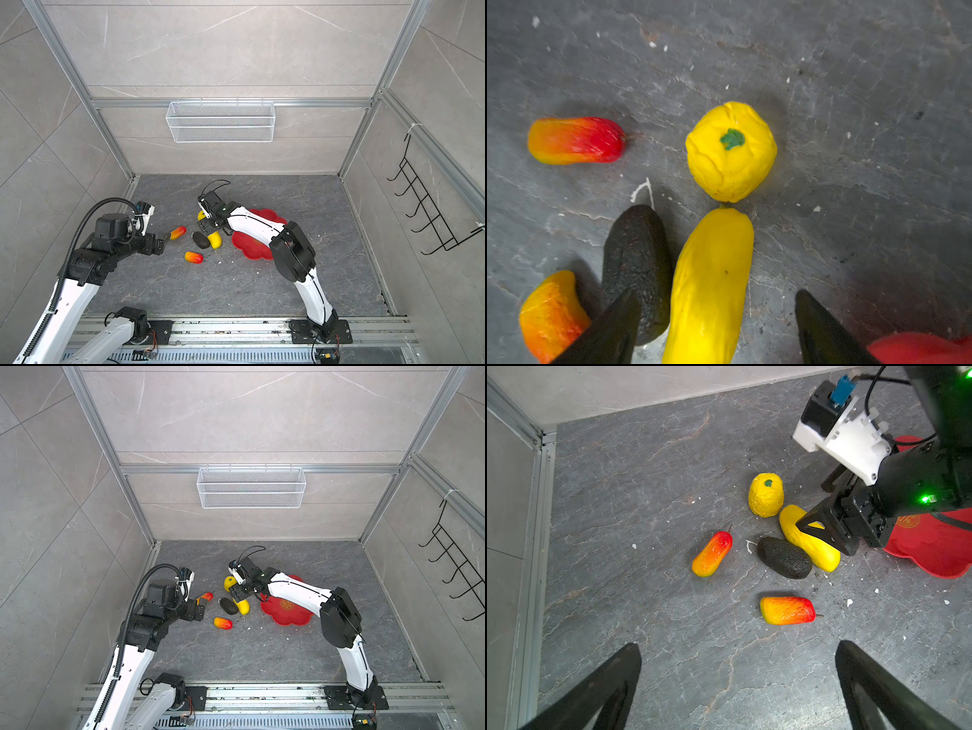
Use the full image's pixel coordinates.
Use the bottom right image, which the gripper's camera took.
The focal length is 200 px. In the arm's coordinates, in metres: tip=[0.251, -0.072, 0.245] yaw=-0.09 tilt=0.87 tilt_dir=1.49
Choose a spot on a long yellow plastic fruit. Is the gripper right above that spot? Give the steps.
Long yellow plastic fruit: at (823, 555)
Where the gripper would land: (740, 641)
Error right in the picture ≈ 0.134 m
Error up in the picture ≈ 0.116 m
Picture right, in the arm's axes = (cos(yaw), sin(yaw)) = (cos(-0.09), sin(-0.09)) = (0.996, -0.090)
Picture up, in the arm's axes = (-sin(yaw), cos(yaw)) = (0.090, 0.996)
Move = error right * picture right + error up * picture up = 0.134 * (0.996, -0.090) + 0.116 * (0.090, 0.996) = (0.144, 0.103) m
Target = tip + move = (0.251, -0.072) + (0.144, 0.103) = (0.395, 0.031) m
Length of the move = sqrt(0.144^2 + 0.103^2) = 0.177 m
Lined up (within 0.02 m)? 0.177 >= 0.02, so no
